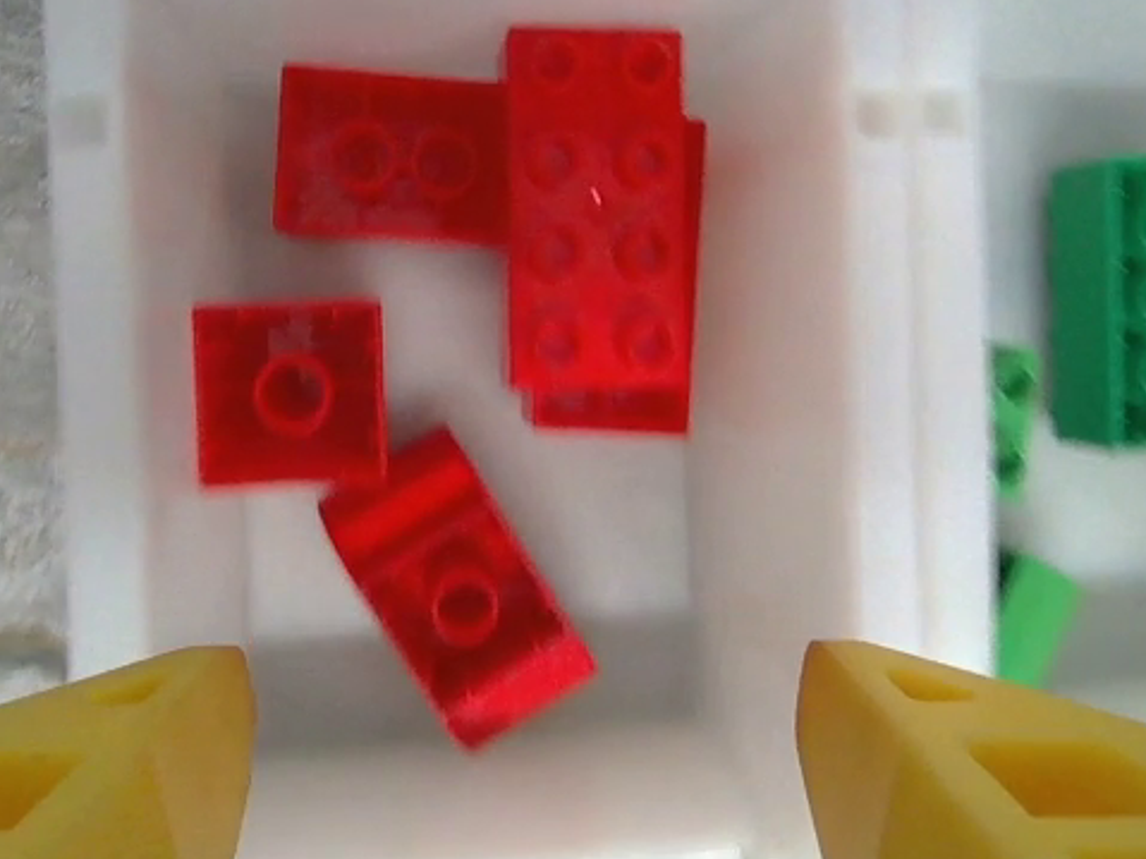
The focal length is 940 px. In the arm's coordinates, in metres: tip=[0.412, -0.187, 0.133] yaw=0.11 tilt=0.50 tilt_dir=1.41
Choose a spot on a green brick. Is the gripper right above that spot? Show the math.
Green brick: at (1144, 226)
Going straight down, the gripper lands at: (454, 538)
Error right in the image ≈ 0.150 m
Error up in the image ≈ 0.064 m
Image right, in the arm's axes = (cos(yaw), sin(yaw)) = (cos(0.11), sin(0.11)) = (0.994, 0.110)
Image up, in the arm's axes = (-sin(yaw), cos(yaw)) = (-0.110, 0.994)
Move = error right * image right + error up * image up = 0.150 * (0.994, 0.110) + 0.064 * (-0.110, 0.994) = (0.142, 0.080) m
Goal = tip + move = (0.412, -0.187) + (0.142, 0.080) = (0.554, -0.107) m
Length of the move = sqrt(0.142^2 + 0.080^2) = 0.163 m
Lined up (within 0.02 m)? 0.163 >= 0.02, so no
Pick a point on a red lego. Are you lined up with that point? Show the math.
Red lego: at (441, 570)
Going straight down, the gripper lands at: (454, 538)
Error right in the image ≈ -0.003 m
Error up in the image ≈ -0.007 m
Image right, in the arm's axes = (cos(yaw), sin(yaw)) = (cos(0.11), sin(0.11)) = (0.994, 0.110)
Image up, in the arm's axes = (-sin(yaw), cos(yaw)) = (-0.110, 0.994)
Move = error right * image right + error up * image up = -0.003 * (0.994, 0.110) + (-0.007) * (-0.110, 0.994) = (-0.002, -0.007) m
Goal = tip + move = (0.412, -0.187) + (-0.002, -0.007) = (0.410, -0.194) m
Length of the move = sqrt((-0.002)^2 + (-0.007)^2) = 0.007 m
Lined up (within 0.02 m)? 0.007 < 0.02, so yes
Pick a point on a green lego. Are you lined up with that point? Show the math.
Green lego: at (1015, 367)
Going straight down, the gripper lands at: (454, 538)
Error right in the image ≈ 0.113 m
Error up in the image ≈ 0.033 m
Image right, in the arm's axes = (cos(yaw), sin(yaw)) = (cos(0.11), sin(0.11)) = (0.994, 0.110)
Image up, in the arm's axes = (-sin(yaw), cos(yaw)) = (-0.110, 0.994)
Move = error right * image right + error up * image up = 0.113 * (0.994, 0.110) + 0.033 * (-0.110, 0.994) = (0.109, 0.045) m
Goal = tip + move = (0.412, -0.187) + (0.109, 0.045) = (0.521, -0.142) m
Length of the move = sqrt(0.109^2 + 0.045^2) = 0.118 m
Lined up (within 0.02 m)? 0.118 >= 0.02, so no
